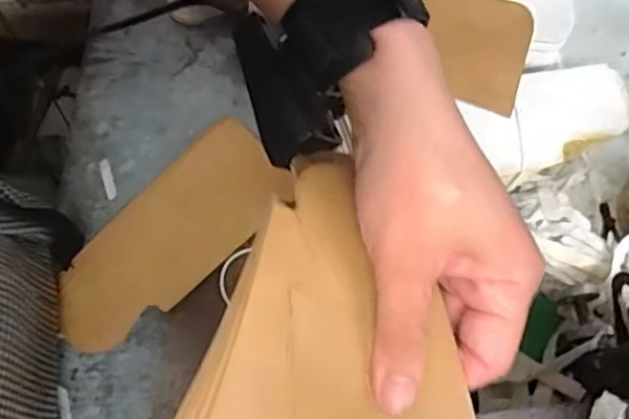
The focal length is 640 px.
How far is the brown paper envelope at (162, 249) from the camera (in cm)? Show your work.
Edge pixels: (63, 334), (263, 151)
Physical size ~ 17.9 cm
Size in the image = sqrt((263 - 63)**2 + (334 - 151)**2) = 271 px
Depth = focal length * physical size / size in the image = 640 * 17.9 / 271 = 42.3 cm
